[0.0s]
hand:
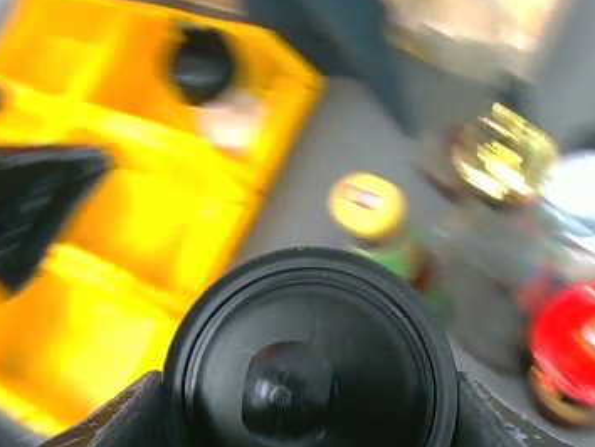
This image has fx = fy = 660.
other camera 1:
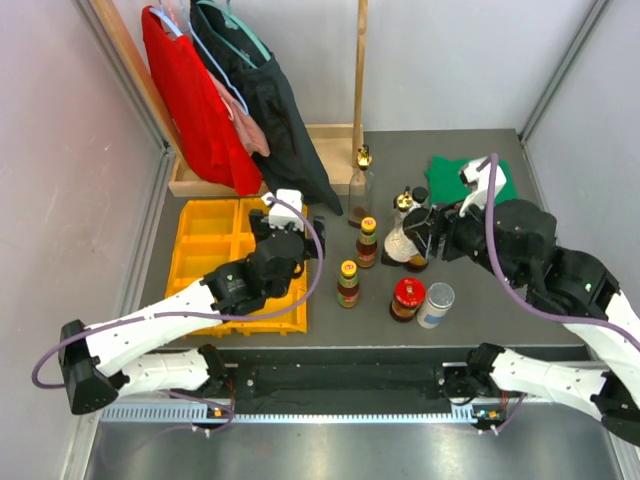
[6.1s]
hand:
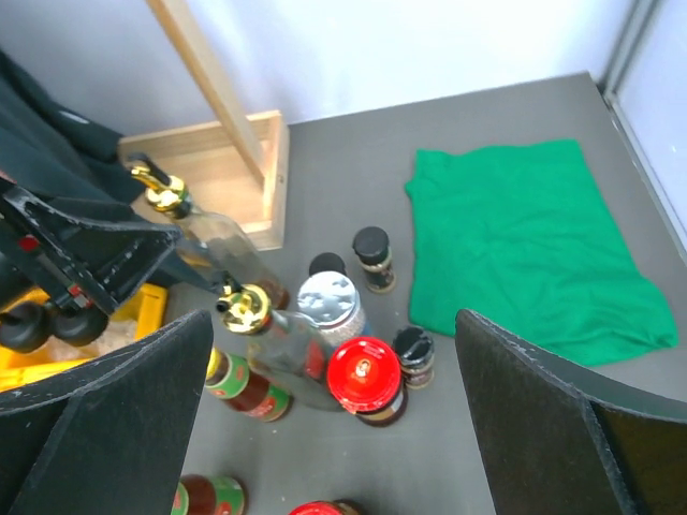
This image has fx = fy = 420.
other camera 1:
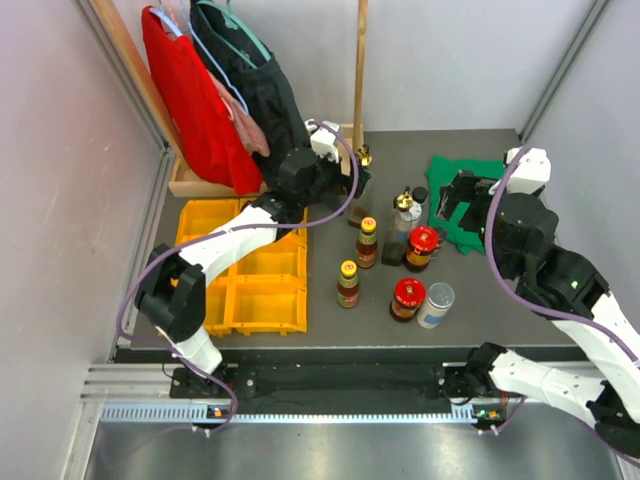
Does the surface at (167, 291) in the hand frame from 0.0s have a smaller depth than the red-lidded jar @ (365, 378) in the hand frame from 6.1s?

no

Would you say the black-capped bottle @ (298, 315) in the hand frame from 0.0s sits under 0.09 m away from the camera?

no

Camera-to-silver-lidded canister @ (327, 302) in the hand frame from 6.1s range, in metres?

0.399 m

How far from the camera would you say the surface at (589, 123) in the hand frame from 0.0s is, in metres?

0.538 m

